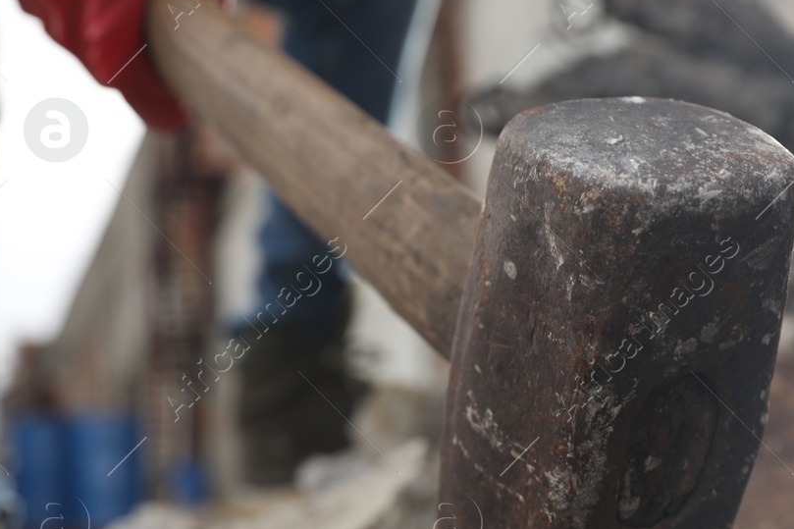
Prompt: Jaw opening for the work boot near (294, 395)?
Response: 11.7 cm

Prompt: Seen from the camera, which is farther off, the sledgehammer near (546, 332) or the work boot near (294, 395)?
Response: the work boot

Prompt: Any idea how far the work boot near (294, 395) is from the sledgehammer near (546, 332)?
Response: 68.8 cm

